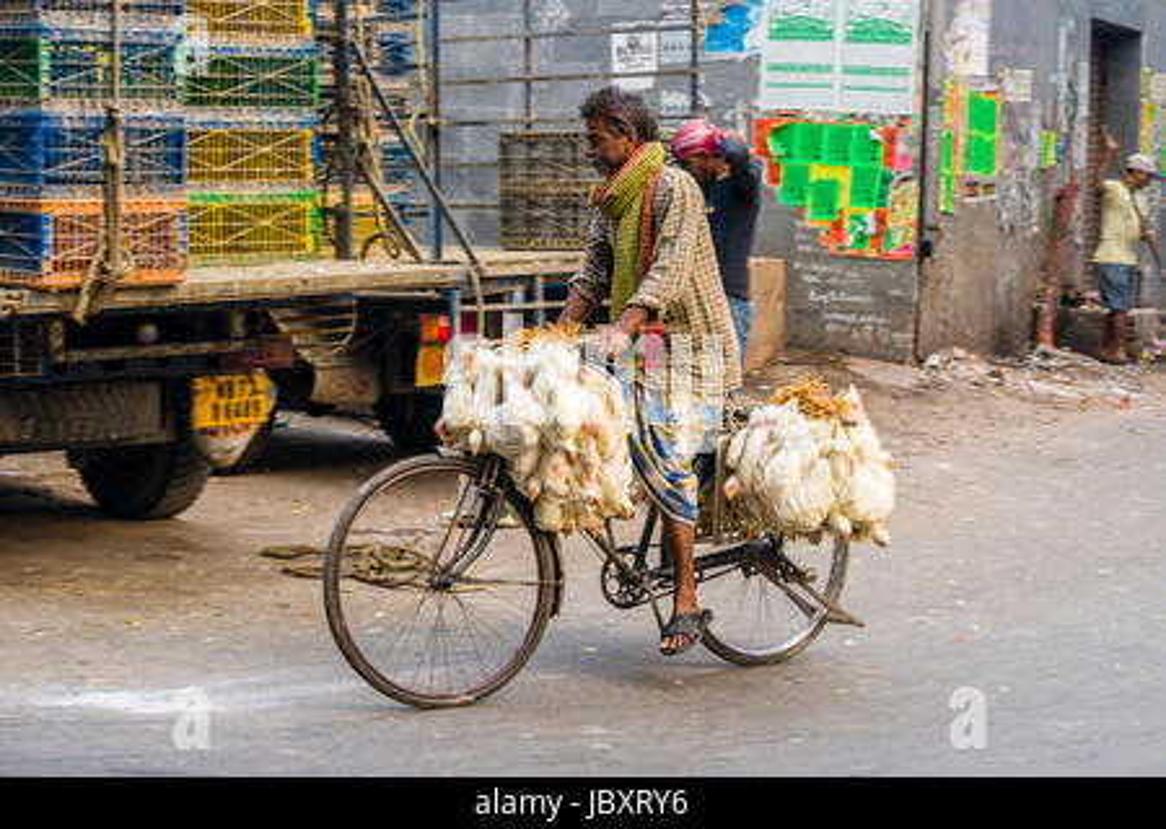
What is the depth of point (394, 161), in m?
11.469
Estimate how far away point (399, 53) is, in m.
11.188
